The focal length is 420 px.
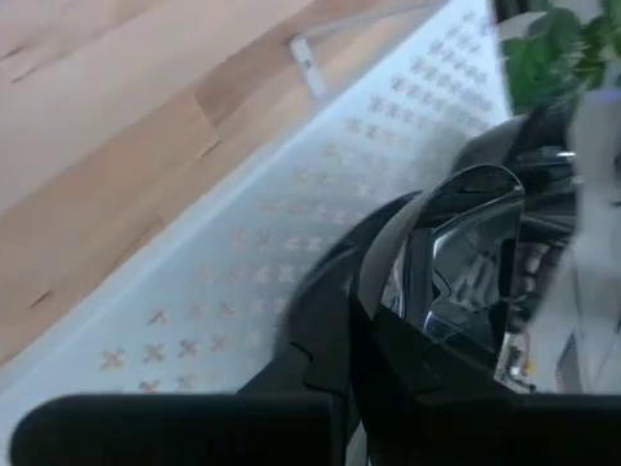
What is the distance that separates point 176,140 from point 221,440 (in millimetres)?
245

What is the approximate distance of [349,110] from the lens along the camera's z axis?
15.9 centimetres

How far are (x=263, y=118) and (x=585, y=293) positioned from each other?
13.615 ft

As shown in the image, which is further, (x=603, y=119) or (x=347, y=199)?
(x=603, y=119)

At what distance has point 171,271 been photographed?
0.121 metres

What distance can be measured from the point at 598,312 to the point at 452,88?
4.673 m

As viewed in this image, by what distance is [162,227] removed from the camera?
26.0 cm

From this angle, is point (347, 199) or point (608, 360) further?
point (608, 360)

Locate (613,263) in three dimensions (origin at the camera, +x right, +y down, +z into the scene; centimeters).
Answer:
(292.9, 29.5, 405.9)

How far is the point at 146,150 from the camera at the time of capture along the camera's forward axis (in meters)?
0.246

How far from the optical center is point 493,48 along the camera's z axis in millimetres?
223

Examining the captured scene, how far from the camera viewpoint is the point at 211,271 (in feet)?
0.427

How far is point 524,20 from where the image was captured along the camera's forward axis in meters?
0.400

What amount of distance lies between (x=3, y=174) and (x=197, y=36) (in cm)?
13.3

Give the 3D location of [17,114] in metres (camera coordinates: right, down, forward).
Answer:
(-0.142, -0.057, 0.202)

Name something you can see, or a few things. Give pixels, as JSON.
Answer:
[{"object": "glossy black wavy-rimmed plate", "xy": [463, 258]}]

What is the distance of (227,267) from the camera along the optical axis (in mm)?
133

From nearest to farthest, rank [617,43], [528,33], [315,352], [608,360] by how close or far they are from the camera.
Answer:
[315,352]
[528,33]
[617,43]
[608,360]
